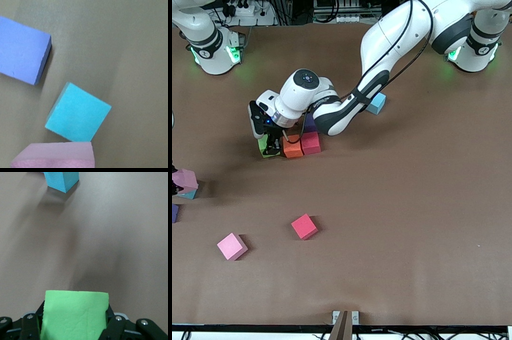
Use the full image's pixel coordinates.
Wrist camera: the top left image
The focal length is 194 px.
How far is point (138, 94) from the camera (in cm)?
29.0
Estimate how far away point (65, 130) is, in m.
0.235
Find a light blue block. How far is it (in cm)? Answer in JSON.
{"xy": [79, 113], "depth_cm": 23.2}
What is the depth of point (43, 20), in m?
0.264
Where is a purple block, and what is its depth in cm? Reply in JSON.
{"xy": [18, 50], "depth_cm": 21.5}
